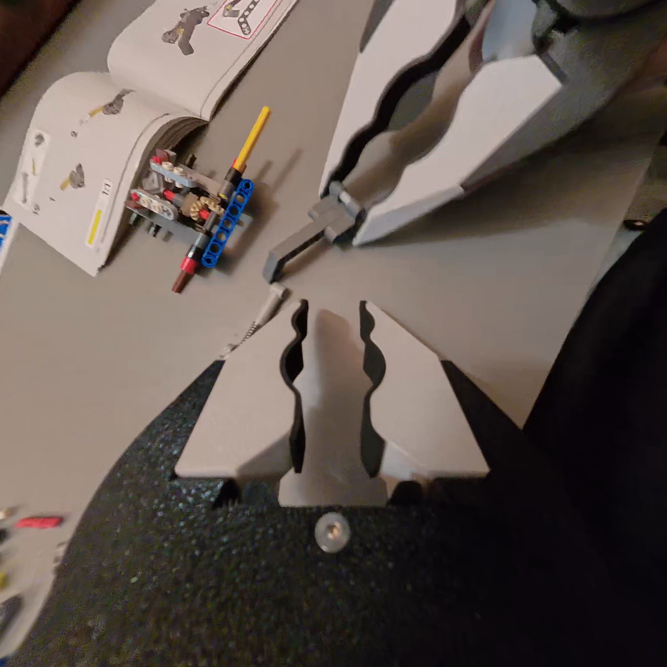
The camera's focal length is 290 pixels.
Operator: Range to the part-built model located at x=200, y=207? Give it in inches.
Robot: 7.0 in
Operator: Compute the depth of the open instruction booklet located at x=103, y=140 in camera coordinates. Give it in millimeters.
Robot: 186 mm
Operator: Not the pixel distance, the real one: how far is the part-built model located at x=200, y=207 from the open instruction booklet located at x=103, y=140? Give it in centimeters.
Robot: 8.2 cm
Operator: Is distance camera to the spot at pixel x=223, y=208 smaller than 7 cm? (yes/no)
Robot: No
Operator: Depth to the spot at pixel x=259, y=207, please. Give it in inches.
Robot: 7.4 in
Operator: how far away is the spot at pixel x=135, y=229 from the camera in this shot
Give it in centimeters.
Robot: 19.7 cm
